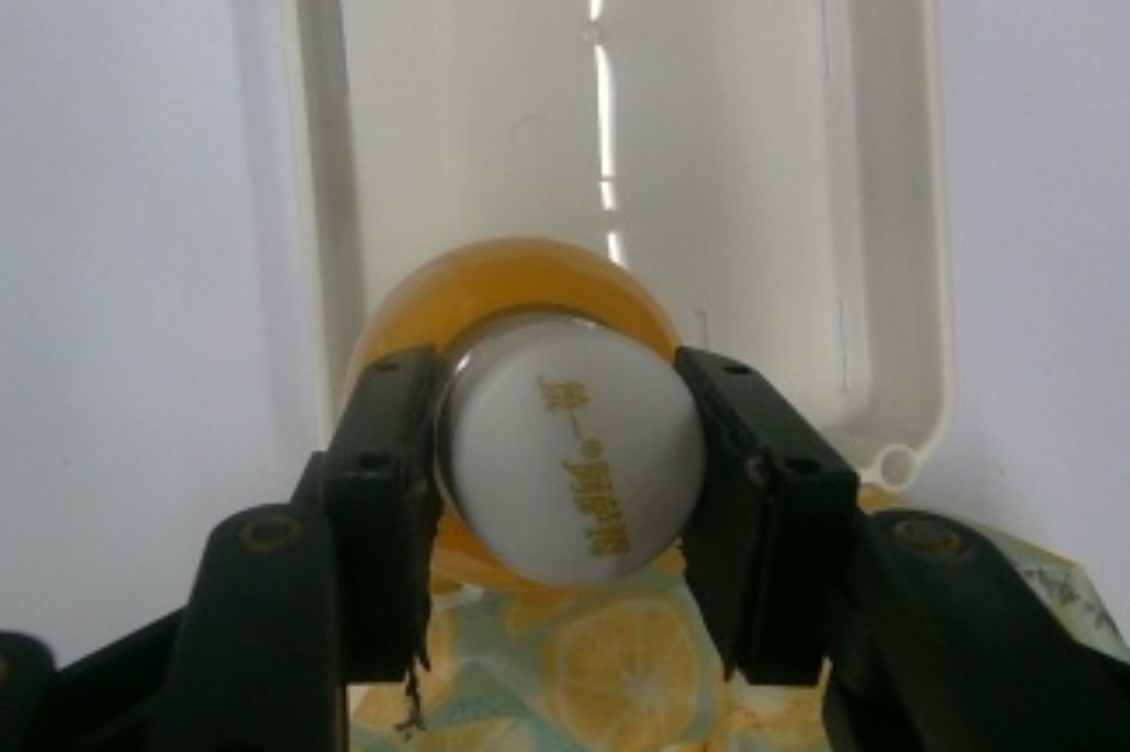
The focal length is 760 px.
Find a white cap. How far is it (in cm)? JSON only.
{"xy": [575, 445], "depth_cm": 9.0}
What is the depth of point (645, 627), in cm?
19.9
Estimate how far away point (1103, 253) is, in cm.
30.3
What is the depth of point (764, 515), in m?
0.077
